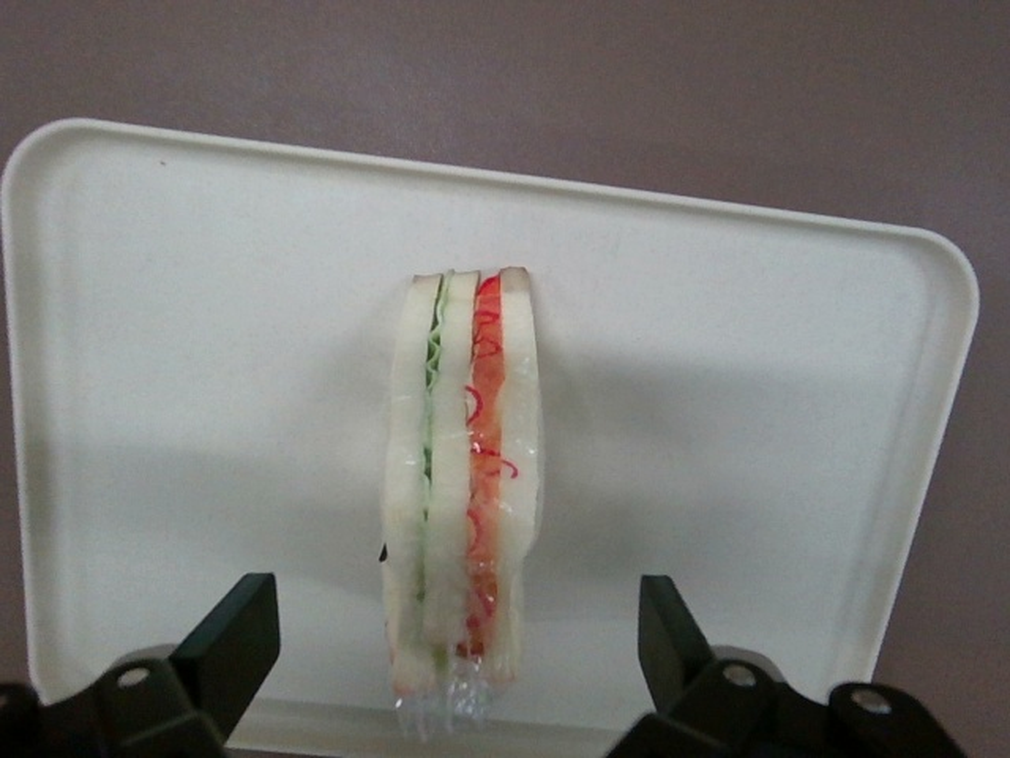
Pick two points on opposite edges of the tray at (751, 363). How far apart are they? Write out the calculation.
Real size ≈ 38.5 cm
Edge pixels: (15, 413), (913, 529)
Apparent size = √((913 - 15)² + (529 - 413)²) = 905 px
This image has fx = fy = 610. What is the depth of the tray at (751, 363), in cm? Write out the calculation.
Depth = focal length × real size / apparent size = 610 × 38.5 / 905 = 26.0 cm
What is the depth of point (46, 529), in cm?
26.5
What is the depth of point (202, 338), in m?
0.249
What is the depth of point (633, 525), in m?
0.271
